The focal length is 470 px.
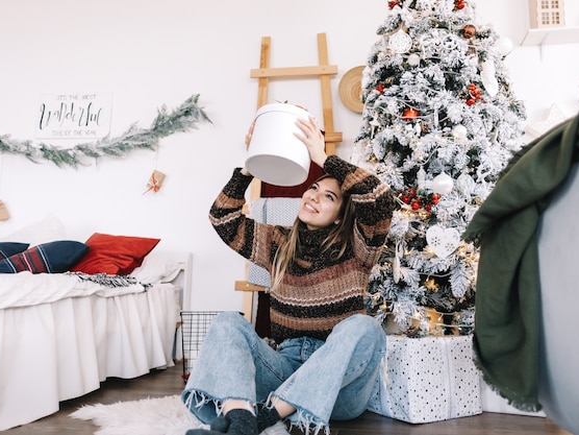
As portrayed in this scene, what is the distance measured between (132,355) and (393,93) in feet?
4.87

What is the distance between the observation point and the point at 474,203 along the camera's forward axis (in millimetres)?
1770

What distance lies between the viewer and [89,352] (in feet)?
5.33

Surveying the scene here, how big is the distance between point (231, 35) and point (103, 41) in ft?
2.69

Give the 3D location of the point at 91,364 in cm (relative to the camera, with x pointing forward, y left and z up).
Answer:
(162, 68, -50)

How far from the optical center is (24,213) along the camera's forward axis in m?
2.80

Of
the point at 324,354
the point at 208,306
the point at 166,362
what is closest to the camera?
the point at 324,354

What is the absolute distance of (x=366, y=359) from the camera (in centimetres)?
107

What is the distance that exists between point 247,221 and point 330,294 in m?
0.35

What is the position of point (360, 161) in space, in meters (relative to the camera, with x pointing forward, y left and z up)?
(2.20, -0.34, 0.27)

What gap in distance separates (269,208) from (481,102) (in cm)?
104

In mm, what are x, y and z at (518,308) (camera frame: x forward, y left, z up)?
(693, -345, -137)

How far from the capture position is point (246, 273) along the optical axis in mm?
2350

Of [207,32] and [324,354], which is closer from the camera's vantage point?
[324,354]

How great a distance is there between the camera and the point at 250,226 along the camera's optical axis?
1417 mm

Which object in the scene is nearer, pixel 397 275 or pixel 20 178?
pixel 397 275

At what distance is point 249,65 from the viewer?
2692mm

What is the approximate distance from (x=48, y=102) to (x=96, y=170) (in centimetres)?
55

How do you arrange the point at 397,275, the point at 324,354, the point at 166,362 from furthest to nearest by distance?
the point at 166,362
the point at 397,275
the point at 324,354

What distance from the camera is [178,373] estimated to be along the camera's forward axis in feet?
6.90

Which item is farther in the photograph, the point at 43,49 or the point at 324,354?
the point at 43,49

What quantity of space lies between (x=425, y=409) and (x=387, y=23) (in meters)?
1.50

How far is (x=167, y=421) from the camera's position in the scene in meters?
1.23
